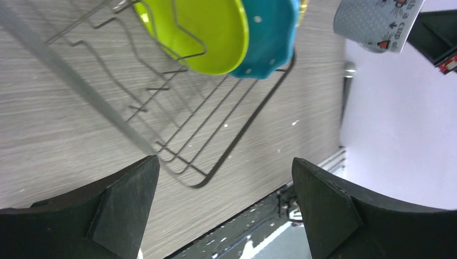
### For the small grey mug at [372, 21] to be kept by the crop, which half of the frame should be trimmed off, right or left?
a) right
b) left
b) left

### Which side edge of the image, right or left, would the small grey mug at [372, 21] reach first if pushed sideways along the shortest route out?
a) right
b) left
a) right

